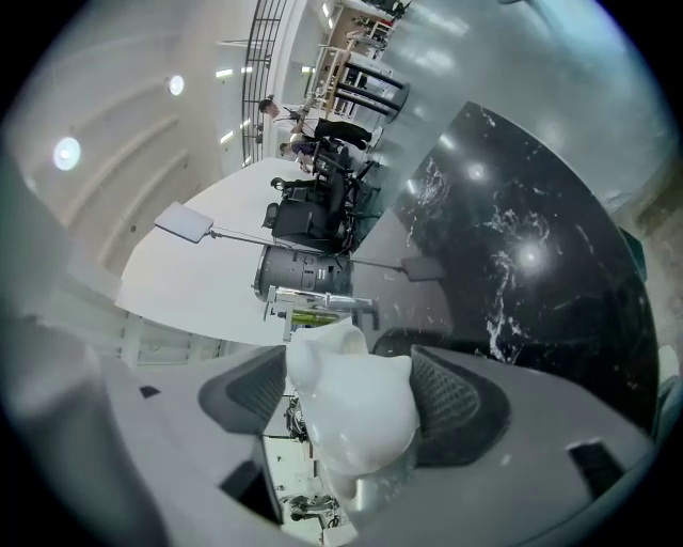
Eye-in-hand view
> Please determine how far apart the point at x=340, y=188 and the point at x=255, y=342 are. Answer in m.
1.48 m
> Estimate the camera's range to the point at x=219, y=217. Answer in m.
2.08 m
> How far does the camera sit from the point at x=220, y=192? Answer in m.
2.46 m
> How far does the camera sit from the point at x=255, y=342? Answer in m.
1.12 m
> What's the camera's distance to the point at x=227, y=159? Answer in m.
5.30 m
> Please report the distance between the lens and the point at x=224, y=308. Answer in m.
1.21 m
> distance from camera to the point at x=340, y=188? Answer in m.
1.34 m
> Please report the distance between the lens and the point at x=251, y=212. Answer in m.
2.30 m
